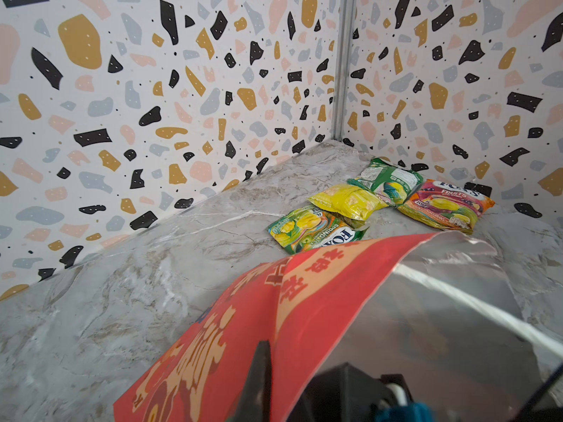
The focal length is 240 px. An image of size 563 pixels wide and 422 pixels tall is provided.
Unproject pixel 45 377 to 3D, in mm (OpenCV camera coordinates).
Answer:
(-324, 213, 307)

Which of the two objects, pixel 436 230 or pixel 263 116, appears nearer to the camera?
pixel 436 230

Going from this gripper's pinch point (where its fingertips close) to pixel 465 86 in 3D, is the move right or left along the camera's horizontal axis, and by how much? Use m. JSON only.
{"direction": "right", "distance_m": 0.412}

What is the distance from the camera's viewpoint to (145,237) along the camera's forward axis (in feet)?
1.643

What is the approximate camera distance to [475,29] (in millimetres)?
505

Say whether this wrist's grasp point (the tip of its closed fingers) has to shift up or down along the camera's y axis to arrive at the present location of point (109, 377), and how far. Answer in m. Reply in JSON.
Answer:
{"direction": "down", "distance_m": 0.156}

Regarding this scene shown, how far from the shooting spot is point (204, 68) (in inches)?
19.78

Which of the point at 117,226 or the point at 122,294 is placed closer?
the point at 122,294

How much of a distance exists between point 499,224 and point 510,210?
59mm

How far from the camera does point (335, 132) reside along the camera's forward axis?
85.9cm

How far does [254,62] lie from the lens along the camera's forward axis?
1.849 ft

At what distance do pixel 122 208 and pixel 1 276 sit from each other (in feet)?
0.754

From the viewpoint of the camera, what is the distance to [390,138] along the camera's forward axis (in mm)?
724

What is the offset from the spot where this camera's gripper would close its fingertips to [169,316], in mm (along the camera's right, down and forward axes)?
(-176, 104, 272)

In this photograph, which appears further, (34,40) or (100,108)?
(100,108)

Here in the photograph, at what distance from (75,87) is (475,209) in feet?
2.492

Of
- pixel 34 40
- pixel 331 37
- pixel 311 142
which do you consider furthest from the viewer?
pixel 311 142

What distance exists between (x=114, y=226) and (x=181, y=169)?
7.40 inches

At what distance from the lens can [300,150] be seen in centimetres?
79.0

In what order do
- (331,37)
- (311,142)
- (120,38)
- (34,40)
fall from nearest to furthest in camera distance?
(34,40), (120,38), (331,37), (311,142)

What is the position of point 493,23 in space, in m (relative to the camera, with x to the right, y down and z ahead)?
(0.414, -0.344, 0.485)

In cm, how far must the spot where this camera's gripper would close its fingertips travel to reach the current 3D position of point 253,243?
38.7

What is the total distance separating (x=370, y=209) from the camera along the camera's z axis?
0.489 metres

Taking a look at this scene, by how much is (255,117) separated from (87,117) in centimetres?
35.7

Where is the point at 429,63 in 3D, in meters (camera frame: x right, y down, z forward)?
(0.352, -0.328, 0.585)

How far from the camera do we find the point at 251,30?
0.530 m

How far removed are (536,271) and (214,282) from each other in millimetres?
548
